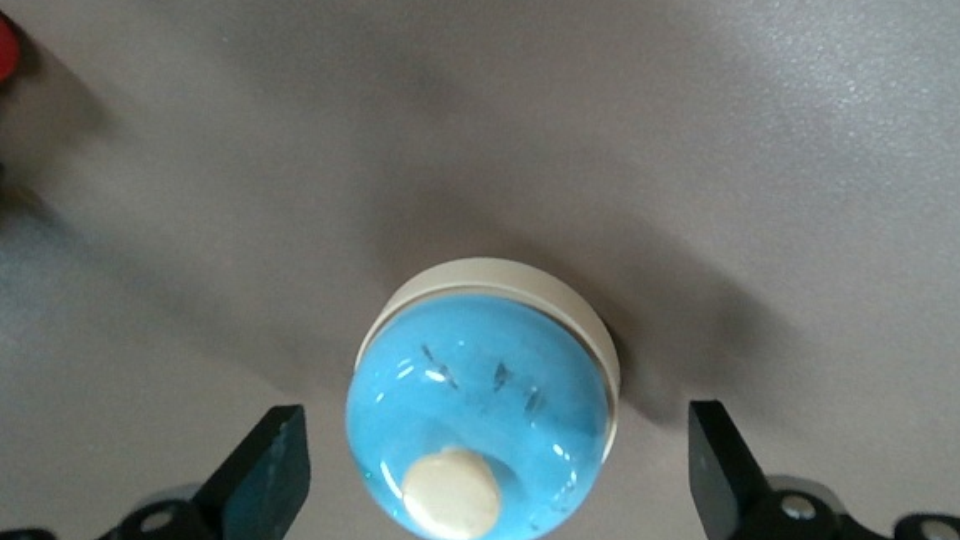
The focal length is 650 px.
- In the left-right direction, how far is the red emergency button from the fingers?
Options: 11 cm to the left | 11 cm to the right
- 11 cm to the left
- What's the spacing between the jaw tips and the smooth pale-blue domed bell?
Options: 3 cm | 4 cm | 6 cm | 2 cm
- 4 cm
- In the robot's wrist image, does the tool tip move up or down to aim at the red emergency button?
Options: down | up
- up
